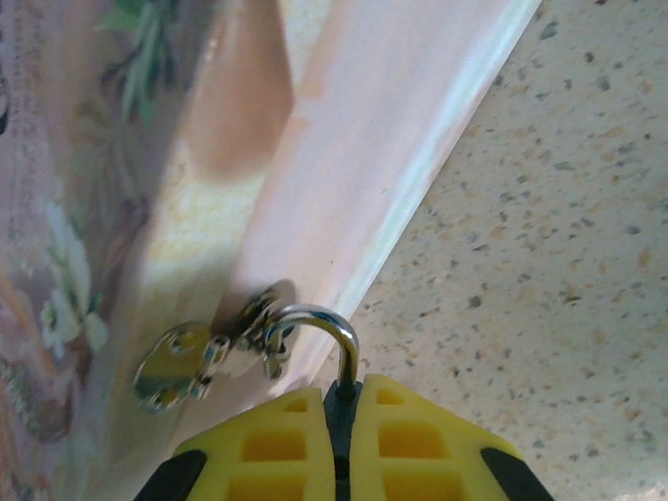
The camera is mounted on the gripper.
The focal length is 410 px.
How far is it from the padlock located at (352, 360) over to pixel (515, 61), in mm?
Measured point to point, the padlock located at (352, 360) and pixel (515, 61) are 85 mm apart.
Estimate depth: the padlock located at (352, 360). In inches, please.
The distance between the lens and the padlock located at (352, 360) is 3.3 in.
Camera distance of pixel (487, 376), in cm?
Pixel (487, 376) sits 11.7 cm from the camera.
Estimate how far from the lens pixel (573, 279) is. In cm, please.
The distance between the lens and pixel (573, 279) is 10.1 cm.
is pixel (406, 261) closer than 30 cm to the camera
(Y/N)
Y.
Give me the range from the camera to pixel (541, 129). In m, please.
The distance from the camera to pixel (541, 129) is 0.101 m.
